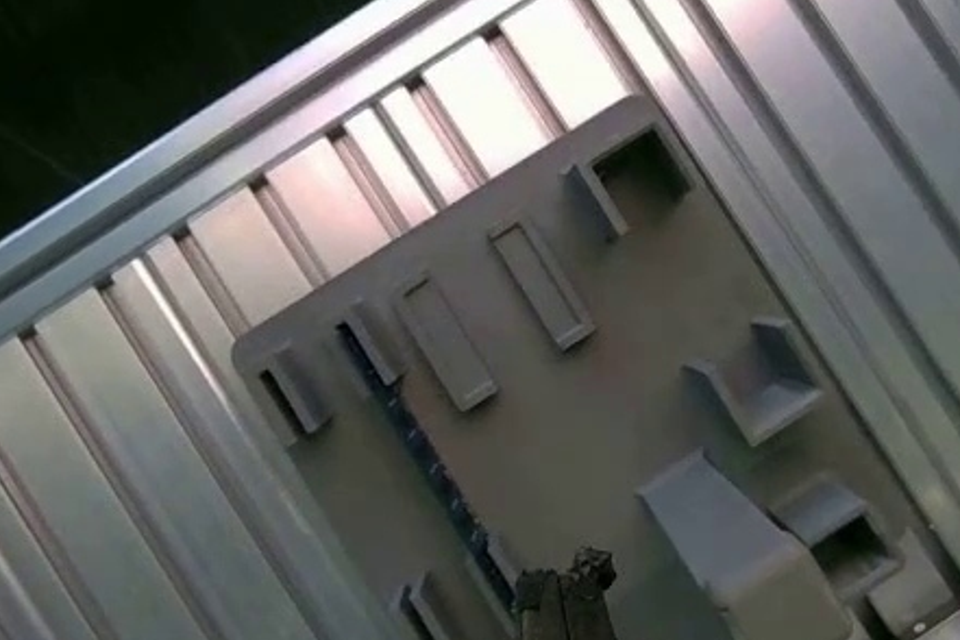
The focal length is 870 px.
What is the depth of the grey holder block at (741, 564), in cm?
23.5
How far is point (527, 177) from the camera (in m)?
0.364
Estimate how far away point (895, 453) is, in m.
0.367
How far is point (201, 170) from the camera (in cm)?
37.3
